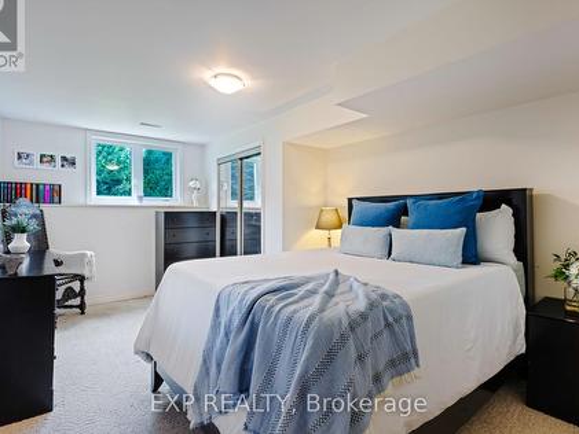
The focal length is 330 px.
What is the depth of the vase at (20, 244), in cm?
215.4
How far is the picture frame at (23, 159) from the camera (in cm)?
395.4
